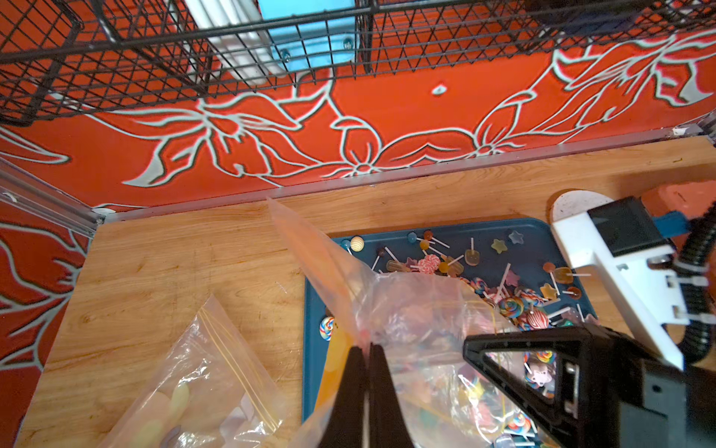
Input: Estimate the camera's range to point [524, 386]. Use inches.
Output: Around 7.3 in
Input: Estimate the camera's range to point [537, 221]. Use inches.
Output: Around 15.3 in
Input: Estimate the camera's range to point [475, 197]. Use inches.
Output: Around 16.8 in
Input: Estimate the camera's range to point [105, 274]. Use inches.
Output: Around 15.5 in
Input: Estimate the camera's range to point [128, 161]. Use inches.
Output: Around 14.7 in
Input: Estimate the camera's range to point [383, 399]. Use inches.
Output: Around 2.7 in
